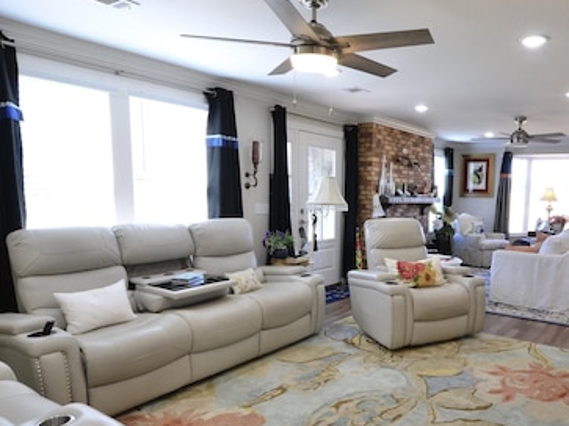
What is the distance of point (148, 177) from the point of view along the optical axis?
4262mm

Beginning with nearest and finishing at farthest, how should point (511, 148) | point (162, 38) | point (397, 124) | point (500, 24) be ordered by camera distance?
point (500, 24), point (162, 38), point (397, 124), point (511, 148)

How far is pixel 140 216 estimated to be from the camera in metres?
4.21

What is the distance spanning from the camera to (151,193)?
4.29m

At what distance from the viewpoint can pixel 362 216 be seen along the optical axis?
632cm

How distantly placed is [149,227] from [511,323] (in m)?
3.57

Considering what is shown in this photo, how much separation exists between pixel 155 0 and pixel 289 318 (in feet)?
7.98

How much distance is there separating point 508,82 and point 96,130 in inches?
146

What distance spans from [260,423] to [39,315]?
1.52m

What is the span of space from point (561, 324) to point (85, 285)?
4282mm

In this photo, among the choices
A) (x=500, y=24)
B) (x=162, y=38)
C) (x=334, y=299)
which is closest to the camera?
(x=500, y=24)

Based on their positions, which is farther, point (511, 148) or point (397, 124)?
point (511, 148)

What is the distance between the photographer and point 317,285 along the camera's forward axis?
159 inches

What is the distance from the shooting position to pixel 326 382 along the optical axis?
9.95ft

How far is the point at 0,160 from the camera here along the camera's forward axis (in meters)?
3.26

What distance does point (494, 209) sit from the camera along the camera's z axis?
894cm

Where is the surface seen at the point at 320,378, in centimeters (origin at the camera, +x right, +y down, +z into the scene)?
(27, 120, 312)

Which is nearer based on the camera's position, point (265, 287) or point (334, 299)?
point (265, 287)

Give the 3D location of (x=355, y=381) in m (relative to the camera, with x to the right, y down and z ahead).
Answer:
(0.51, 1.20, 3.02)

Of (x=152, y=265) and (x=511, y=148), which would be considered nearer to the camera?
(x=152, y=265)

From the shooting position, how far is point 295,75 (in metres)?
4.35

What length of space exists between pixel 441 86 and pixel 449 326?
7.89 ft

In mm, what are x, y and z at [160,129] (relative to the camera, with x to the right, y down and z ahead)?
(-1109, -764, 4360)
